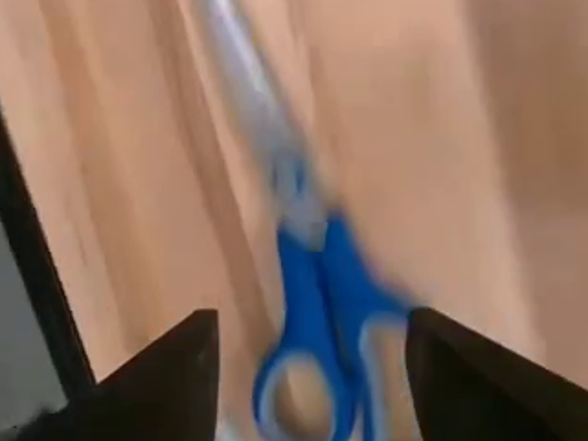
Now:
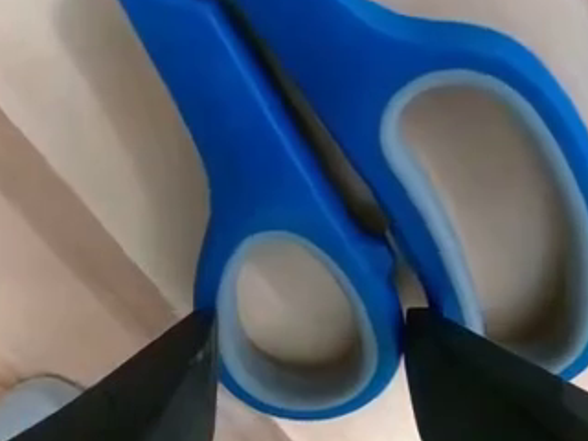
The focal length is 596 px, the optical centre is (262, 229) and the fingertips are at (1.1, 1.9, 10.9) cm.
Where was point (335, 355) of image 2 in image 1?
[316, 428]
